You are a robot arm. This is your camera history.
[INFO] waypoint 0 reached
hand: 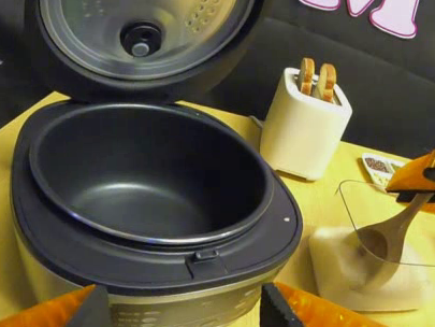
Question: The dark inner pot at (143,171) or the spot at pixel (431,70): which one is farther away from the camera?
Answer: the spot at pixel (431,70)

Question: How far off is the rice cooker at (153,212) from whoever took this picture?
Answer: 359 mm

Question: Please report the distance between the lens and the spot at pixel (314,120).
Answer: 544 mm

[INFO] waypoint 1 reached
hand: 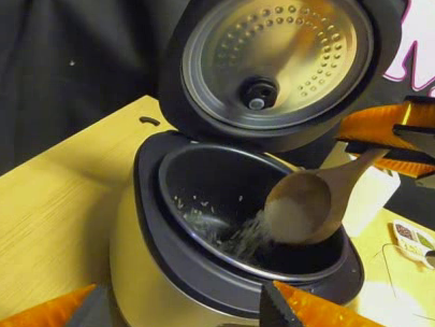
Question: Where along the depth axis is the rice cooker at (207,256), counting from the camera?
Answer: 241 mm

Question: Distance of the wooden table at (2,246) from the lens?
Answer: 309 mm

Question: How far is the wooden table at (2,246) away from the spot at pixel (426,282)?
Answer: 756 mm

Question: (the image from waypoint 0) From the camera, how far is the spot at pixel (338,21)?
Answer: 735 mm

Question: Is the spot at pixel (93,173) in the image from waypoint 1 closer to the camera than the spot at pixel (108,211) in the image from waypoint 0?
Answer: no

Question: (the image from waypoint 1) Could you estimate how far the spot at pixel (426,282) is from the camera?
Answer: 591 mm

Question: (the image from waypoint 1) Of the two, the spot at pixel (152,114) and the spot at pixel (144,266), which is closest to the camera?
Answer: the spot at pixel (144,266)

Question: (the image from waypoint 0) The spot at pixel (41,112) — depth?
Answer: 294 mm

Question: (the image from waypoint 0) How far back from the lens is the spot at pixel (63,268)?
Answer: 173 mm

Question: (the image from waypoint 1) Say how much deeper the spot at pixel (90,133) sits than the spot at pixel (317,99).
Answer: 205 mm

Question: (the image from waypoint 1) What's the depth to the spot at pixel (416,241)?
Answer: 711 mm

